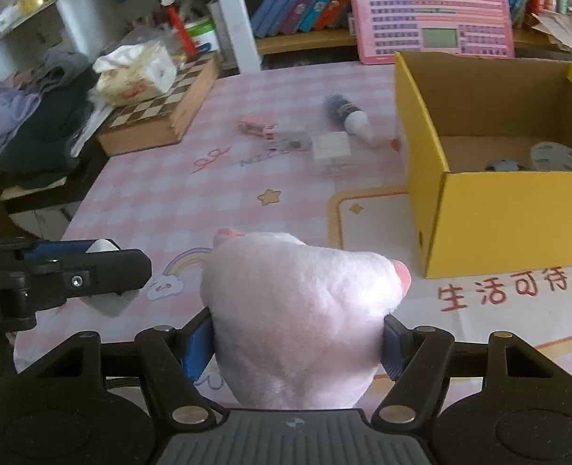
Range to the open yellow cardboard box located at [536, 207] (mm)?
It's 205 mm away.

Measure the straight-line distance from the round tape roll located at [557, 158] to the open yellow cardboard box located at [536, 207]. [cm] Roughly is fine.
It's about 17 cm.

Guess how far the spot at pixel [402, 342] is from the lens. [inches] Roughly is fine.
It's about 4 in away.

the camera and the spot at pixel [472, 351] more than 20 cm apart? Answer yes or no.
No

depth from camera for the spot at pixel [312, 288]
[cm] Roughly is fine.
11 cm.

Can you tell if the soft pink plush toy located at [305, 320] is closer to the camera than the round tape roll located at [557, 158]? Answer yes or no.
Yes

